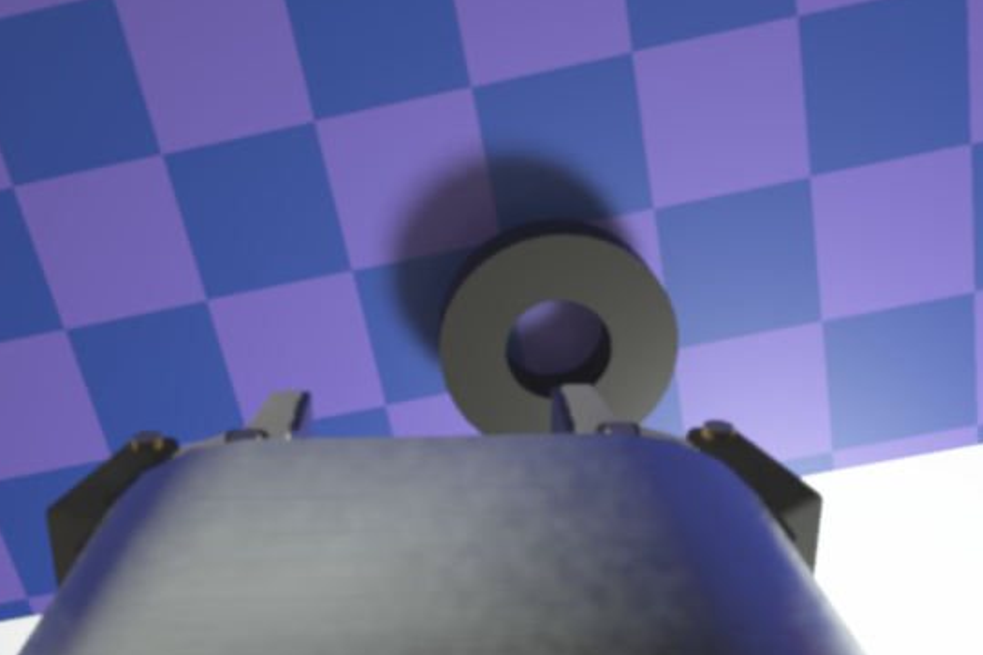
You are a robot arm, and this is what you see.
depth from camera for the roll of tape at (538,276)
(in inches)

Somewhere near 10.9 inches.

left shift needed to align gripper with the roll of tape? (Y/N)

N

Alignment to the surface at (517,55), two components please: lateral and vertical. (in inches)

1.0 inches right and 2.4 inches up should do it.

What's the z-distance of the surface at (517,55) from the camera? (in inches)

Roughly 10.8 inches from the viewpoint.

